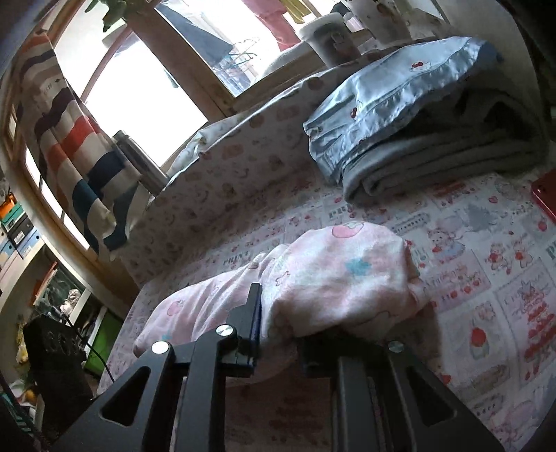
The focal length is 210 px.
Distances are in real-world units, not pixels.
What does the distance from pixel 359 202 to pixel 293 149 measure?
217mm

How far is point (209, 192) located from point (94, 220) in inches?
11.00

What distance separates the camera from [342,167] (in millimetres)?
253

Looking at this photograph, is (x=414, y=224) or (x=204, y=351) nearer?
(x=204, y=351)

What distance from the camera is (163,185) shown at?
19.90 inches

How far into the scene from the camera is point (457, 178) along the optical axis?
6.20 inches

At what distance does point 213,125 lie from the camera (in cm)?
43.6

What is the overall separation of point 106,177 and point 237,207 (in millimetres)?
355

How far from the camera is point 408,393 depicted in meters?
0.044

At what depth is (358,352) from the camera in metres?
0.070

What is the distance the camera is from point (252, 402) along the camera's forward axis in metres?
0.131

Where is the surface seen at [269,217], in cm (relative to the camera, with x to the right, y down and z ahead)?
(-1.4, -2.7, 34.1)

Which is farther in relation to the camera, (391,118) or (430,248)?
(391,118)

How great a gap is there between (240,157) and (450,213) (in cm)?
37.2

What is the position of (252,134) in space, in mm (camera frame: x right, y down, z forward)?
(-49, -191, 374)

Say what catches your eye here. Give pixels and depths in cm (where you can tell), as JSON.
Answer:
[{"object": "striped cloth", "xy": [70, 139]}, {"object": "pants", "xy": [341, 275]}, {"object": "light blue satin garment", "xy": [400, 101], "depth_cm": 17.1}]

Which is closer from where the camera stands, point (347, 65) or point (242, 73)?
point (347, 65)

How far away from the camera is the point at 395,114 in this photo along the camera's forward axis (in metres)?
0.177
